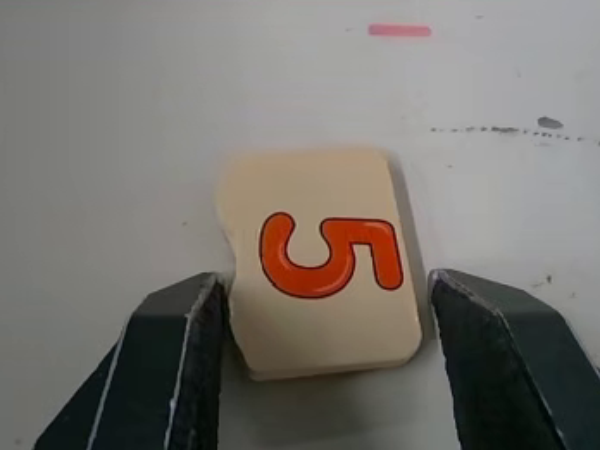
### How wide must the gripper open to fit around the loose tile at (323, 262)?
[a] 5.6 centimetres
[b] 2.6 centimetres
[b] 2.6 centimetres

### please estimate depth for the loose tile at (323, 262)
[a] 41.8 centimetres
[b] 20.7 centimetres
[c] 10.3 centimetres
[c] 10.3 centimetres

